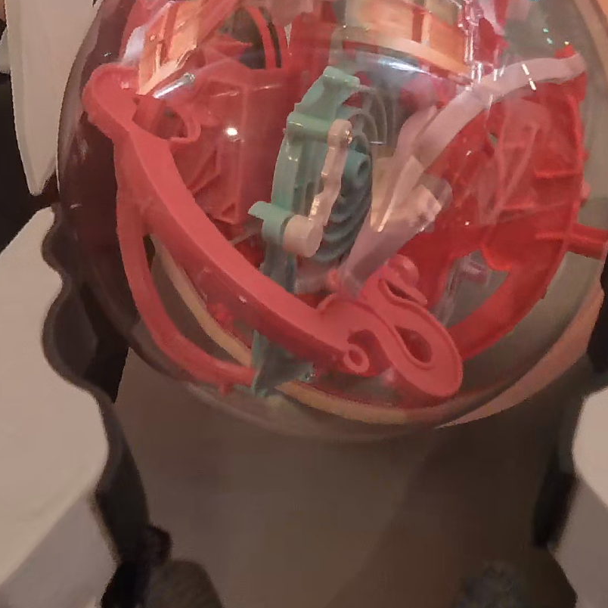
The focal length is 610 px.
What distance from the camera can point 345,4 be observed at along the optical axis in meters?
0.122

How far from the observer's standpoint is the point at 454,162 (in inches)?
4.81

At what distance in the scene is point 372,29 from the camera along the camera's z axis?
12.1cm

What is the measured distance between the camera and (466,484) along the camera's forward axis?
21.8 centimetres

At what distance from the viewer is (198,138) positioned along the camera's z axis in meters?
0.128

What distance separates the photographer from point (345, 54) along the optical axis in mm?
122
